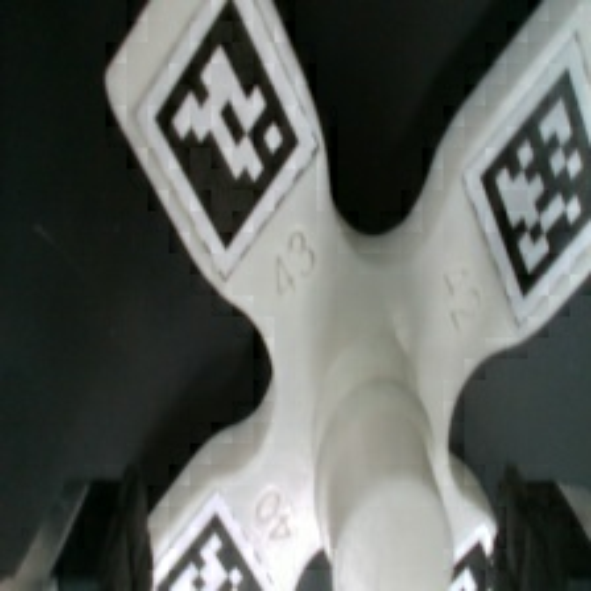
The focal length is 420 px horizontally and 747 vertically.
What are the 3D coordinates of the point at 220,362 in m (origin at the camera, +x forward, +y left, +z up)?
(0.104, 0.020, -0.010)

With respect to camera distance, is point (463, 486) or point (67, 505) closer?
point (67, 505)

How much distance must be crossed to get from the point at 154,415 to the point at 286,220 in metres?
0.047

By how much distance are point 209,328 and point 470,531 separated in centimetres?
7.1

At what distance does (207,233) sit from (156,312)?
0.023 meters

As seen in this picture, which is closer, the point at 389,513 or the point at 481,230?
the point at 389,513

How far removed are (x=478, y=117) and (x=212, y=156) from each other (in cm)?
5.4

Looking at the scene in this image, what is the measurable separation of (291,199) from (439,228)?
3.1 cm

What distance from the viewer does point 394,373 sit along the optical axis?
8.5 centimetres

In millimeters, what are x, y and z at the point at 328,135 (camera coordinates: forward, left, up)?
(94, -6, 20)

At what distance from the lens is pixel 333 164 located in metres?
0.095

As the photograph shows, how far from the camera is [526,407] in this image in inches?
4.33

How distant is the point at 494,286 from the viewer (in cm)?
9.1

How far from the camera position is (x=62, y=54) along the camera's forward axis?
0.089 meters

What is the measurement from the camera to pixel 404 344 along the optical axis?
93 millimetres

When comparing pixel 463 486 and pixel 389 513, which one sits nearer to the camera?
pixel 389 513

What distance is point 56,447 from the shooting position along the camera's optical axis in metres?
0.107

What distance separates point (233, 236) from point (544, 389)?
0.084 metres

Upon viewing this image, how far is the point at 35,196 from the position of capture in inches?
3.71

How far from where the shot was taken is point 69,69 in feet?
0.293

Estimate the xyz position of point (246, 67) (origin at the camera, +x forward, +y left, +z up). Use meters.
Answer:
(0.080, 0.010, 0.024)
